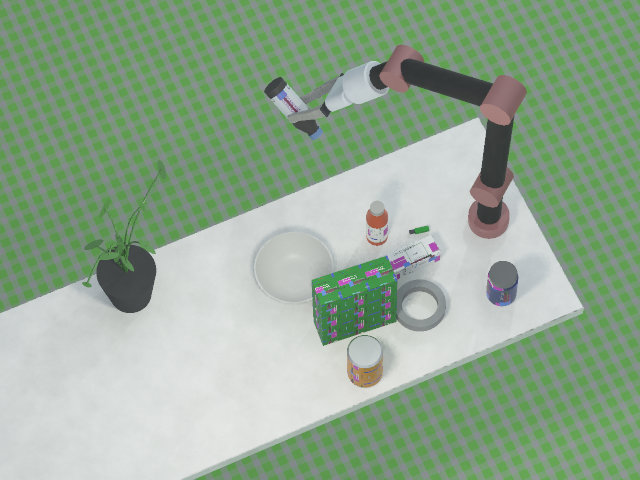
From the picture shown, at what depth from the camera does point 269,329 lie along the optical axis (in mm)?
5423

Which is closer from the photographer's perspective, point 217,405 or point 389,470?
point 217,405

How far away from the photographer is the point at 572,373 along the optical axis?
6203 millimetres

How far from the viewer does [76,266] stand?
635.4 cm

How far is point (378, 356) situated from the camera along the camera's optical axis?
17.294ft

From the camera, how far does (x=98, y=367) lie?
539.2 centimetres

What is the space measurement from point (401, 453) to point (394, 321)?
77.8cm

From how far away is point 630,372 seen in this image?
620.2 centimetres

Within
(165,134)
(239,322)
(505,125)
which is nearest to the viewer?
(505,125)

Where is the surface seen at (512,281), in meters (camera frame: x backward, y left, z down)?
(-5.351, -0.397, 0.086)

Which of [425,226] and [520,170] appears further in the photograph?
[520,170]

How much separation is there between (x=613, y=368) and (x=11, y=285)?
147.5 cm

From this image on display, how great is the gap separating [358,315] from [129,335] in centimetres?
48.9

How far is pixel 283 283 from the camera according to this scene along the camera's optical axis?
5465 mm

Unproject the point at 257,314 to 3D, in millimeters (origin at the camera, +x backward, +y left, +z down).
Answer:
(-5439, 131, 156)

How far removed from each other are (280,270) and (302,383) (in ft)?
0.860

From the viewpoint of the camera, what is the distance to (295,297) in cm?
544.5
